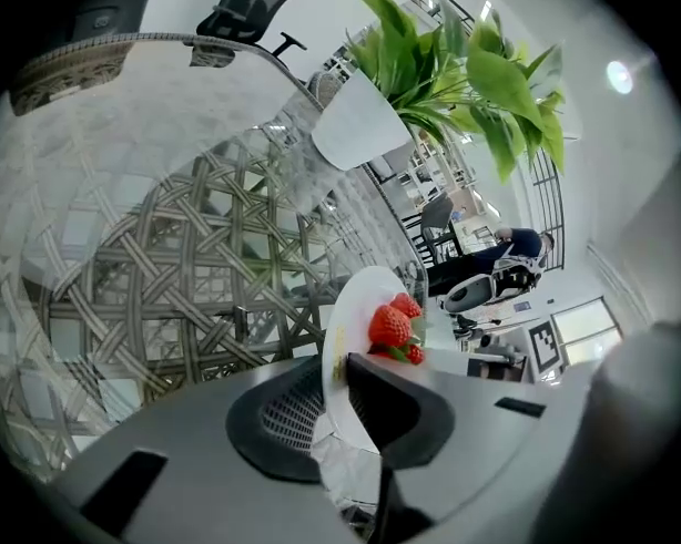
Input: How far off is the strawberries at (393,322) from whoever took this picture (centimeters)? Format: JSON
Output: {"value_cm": 13.0}
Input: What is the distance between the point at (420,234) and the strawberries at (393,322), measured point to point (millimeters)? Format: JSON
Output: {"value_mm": 1870}
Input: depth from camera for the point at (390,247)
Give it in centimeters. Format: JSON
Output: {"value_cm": 27.9}
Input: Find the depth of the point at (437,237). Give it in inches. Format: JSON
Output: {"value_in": 62.3}
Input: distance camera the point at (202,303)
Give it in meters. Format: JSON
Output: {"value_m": 0.078}
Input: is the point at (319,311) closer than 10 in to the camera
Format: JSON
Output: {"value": true}
